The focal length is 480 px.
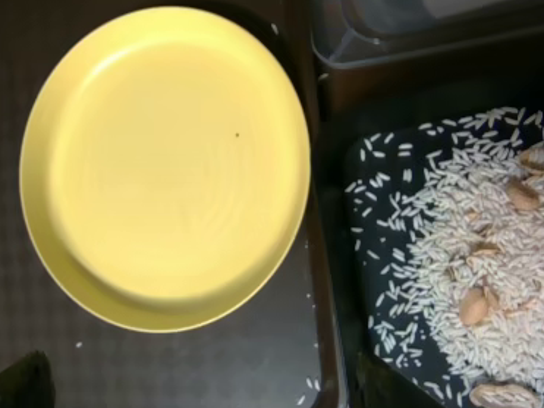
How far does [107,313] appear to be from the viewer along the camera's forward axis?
278 mm

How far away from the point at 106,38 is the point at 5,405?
0.888 feet

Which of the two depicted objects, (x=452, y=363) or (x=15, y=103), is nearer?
(x=452, y=363)

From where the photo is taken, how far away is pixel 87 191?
0.295m

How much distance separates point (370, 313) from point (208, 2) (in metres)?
0.197

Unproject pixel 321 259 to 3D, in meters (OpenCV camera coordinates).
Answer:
(0.025, 0.029, 0.259)

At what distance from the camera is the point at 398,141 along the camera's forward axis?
0.253m

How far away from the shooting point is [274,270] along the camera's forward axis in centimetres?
25.5

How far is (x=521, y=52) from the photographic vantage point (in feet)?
0.792

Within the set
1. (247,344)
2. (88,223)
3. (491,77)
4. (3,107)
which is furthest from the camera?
(3,107)

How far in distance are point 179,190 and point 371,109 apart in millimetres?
115

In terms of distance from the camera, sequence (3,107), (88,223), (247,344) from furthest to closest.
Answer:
(3,107)
(88,223)
(247,344)

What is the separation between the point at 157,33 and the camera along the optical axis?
0.285 metres

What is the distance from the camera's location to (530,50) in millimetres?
241

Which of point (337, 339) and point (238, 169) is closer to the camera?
point (337, 339)

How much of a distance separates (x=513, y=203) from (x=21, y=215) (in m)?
0.294

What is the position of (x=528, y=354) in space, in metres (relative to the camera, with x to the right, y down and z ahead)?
(0.116, 0.069, 0.236)

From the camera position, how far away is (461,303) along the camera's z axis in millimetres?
242

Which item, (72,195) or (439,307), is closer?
(439,307)

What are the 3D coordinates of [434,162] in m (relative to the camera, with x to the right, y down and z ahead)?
(0.078, -0.020, 0.249)

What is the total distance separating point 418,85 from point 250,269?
127 mm

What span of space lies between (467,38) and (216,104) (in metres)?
0.129

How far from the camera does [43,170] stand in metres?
0.295
